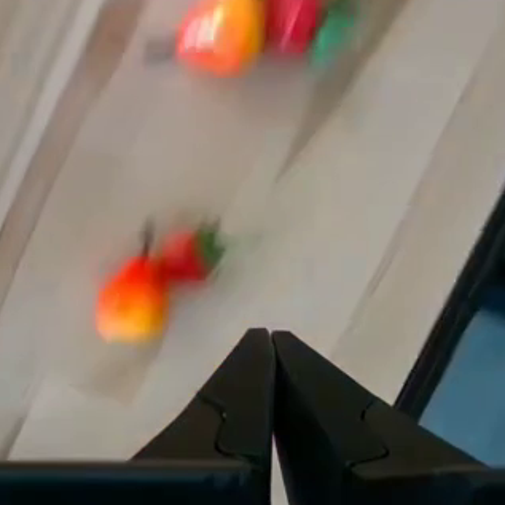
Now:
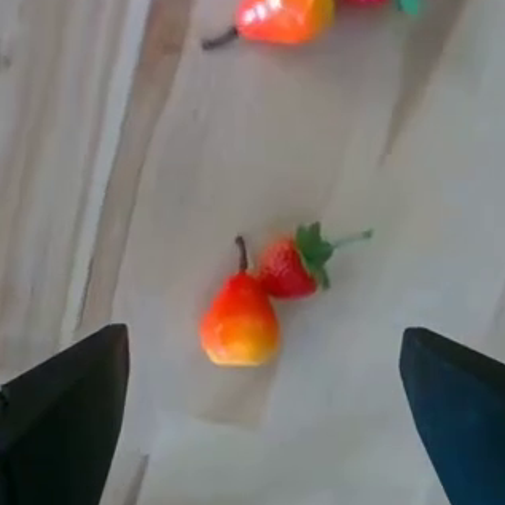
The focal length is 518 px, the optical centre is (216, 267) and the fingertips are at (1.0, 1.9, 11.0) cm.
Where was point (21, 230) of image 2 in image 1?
out of view
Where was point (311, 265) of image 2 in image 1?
[208, 253]
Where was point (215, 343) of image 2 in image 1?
[111, 315]
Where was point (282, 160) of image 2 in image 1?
[196, 163]
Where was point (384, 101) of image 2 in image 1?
[287, 135]
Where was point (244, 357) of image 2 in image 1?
[131, 335]
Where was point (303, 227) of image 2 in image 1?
[207, 218]
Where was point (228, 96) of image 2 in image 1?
[157, 103]
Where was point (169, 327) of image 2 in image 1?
[67, 297]
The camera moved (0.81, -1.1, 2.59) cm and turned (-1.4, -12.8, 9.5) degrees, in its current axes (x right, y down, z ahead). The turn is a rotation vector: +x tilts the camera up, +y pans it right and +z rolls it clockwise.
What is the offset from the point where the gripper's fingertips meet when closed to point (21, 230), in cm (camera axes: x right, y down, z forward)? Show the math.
Match in image 1: out of view, so can't triangulate
Estimated depth ≈ 20.5 cm
Right of the camera = (x - centre x) · depth / focal length = (21 - 216) · 20.5 / 518 = -7.7 cm
Down from the camera = (y - centre y) · depth / focal length = (230 - 267) · 20.5 / 518 = -1.5 cm
Offset = (right, down, depth) - fingertips = (-7.7, -1.5, 20.5) - (1.0, 1.9, 11.0) = (-8.7, -3.4, 9.5) cm
Is that point where the fingertips would close? no
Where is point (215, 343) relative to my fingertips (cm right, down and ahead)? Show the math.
Match in image 1: (111, 315)
Lens distortion: small
Without the rotation = (111, 315) rotated by (1.4, 12.8, -9.5) degrees = (236, 308)
Shift in y = 308 - 343 = -35 px
Pixels from centre = 308 - 267 = 41 px
Depth = (focal length · move down - pixels from centre · move ahead) / shift = (518 · (-1.1) - 41 · 2.59) / (-35) = (-569.8 - 106.19) / (-35) = -675.99 / (-35) = 19.3 cm
Right of the camera = (x - centre x) · depth / focal length = (215 - 216) · 19.3 / 518 = 0.0 cm
Down from the camera = (y - centre y) · depth / focal length = (343 - 267) · 19.3 / 518 = 2.8 cm
Offset = (right, down, depth) - fingertips = (0.0, 2.8, 19.3) - (1.0, 1.9, 11.0) = (-1.0, 0.9, 8.3) cm
Is that point where the fingertips would close? no
